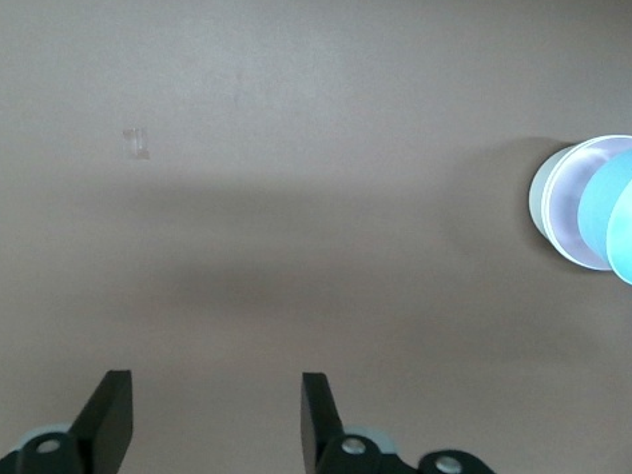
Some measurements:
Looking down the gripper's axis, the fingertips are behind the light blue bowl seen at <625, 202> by 8.8in.
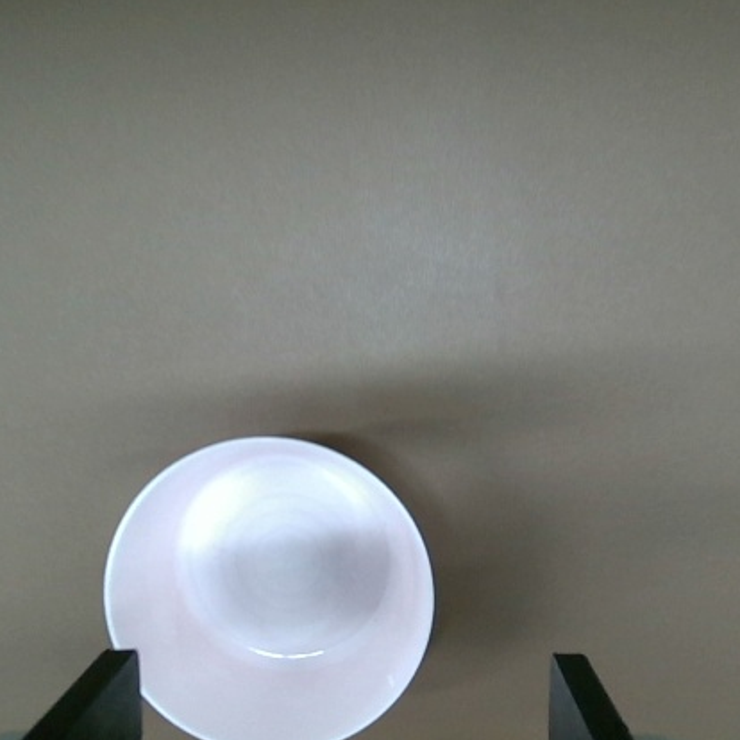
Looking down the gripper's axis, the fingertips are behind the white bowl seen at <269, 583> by 5.1in.
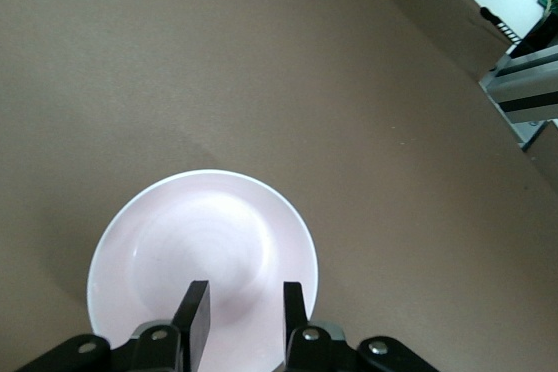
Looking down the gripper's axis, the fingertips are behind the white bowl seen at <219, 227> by 2.2in.
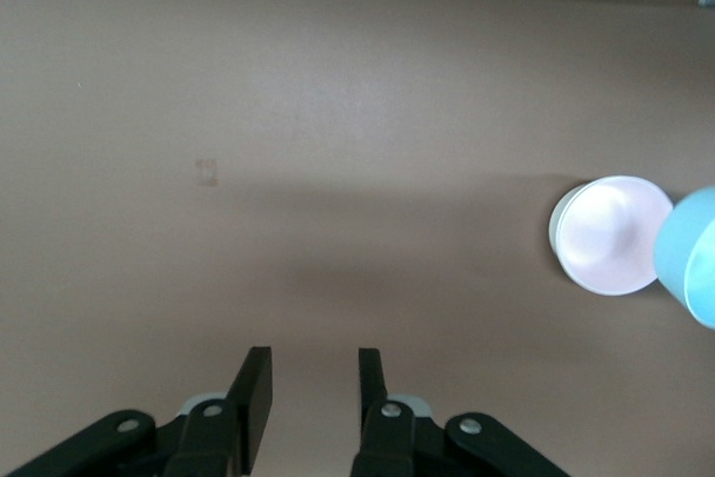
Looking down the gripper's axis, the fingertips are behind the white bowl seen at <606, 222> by 12.9in.
